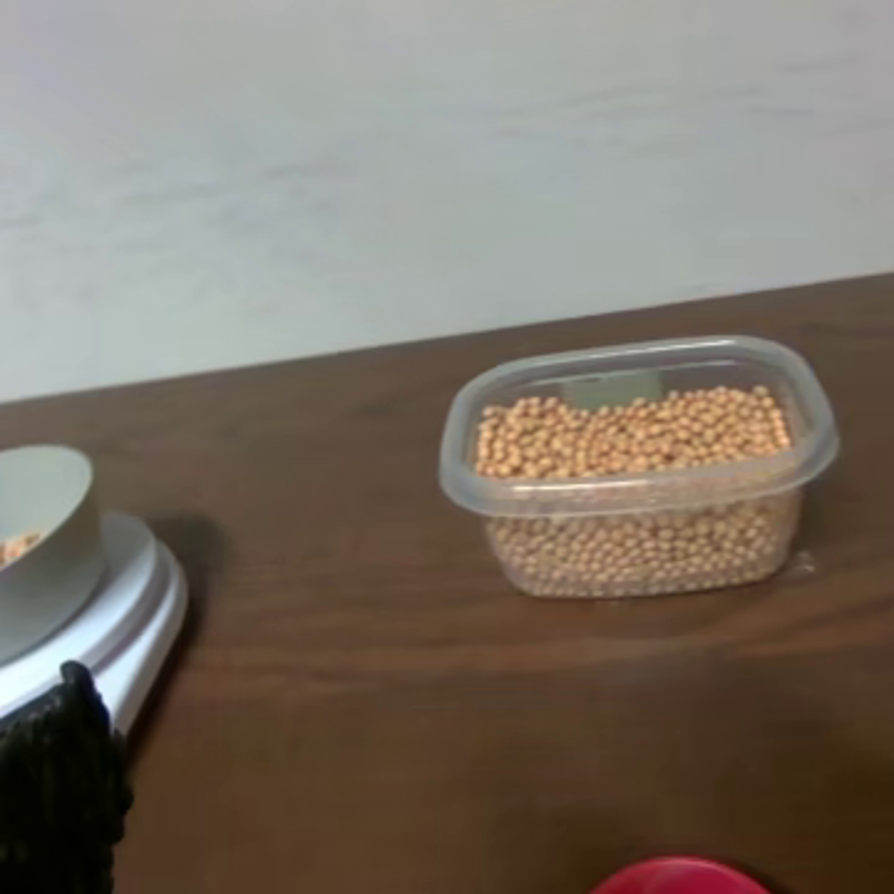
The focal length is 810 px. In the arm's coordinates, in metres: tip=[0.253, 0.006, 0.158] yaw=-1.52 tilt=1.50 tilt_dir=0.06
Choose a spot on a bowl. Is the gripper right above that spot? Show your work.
Bowl: at (13, 492)
Spot straight below the gripper: below the picture
Gap right in the picture ≈ -0.250 m
Gap up in the picture ≈ 0.258 m
Picture right, in the arm's axes = (cos(yaw), sin(yaw)) = (cos(-1.52), sin(-1.52)) = (0.051, -0.999)
Picture up, in the arm's axes = (-sin(yaw), cos(yaw)) = (0.999, 0.051)
Move = gap right · picture right + gap up · picture up = -0.250 · (0.051, -0.999) + 0.258 · (0.999, 0.051) = (0.245, 0.263) m
New position = tip + move = (0.253, 0.006) + (0.245, 0.263) = (0.498, 0.269) m
Distance to move = √(0.245² + 0.263²) = 0.359 m
Lined up (within 0.02 m)? 0.359 ≥ 0.02, so no
